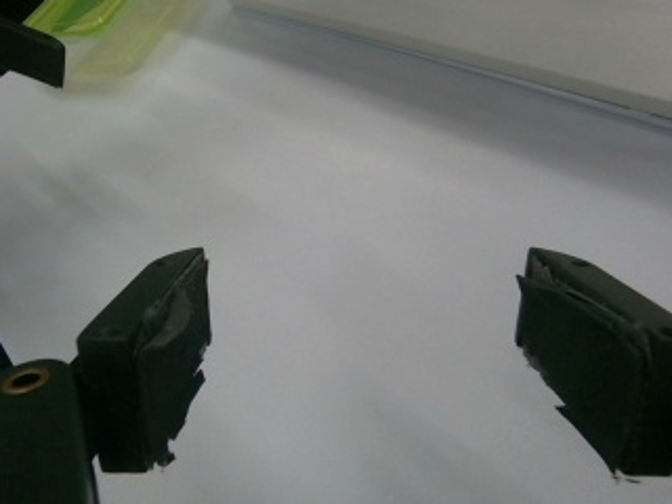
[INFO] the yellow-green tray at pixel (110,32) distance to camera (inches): 17
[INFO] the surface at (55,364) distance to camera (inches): 3
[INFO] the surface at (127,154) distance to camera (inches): 13
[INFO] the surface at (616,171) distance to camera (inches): 9
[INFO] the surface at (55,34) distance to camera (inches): 18
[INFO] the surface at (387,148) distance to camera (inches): 11
